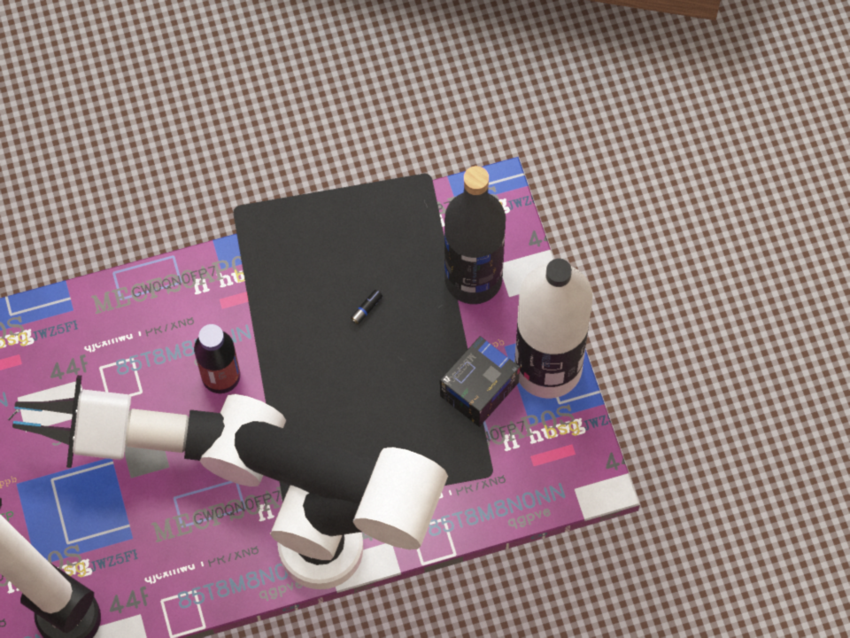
I need to know if the bottle near x=552, y=329 is closer than 1.3 m to the camera.

No.

Estimate the true distance between the box near x=479, y=381 and point x=283, y=424. Tell me briefly.

Estimated: 0.25 m.

I need to know: is point x=374, y=600 nearer the camera than the battery near x=367, y=307 is?

No.

Compared with point x=33, y=151, is the box near x=479, y=381 closer to the camera?

Yes.

Give the depth of point x=585, y=501 relative to the camera. Tell me briefly.

2.95 m, roughly.

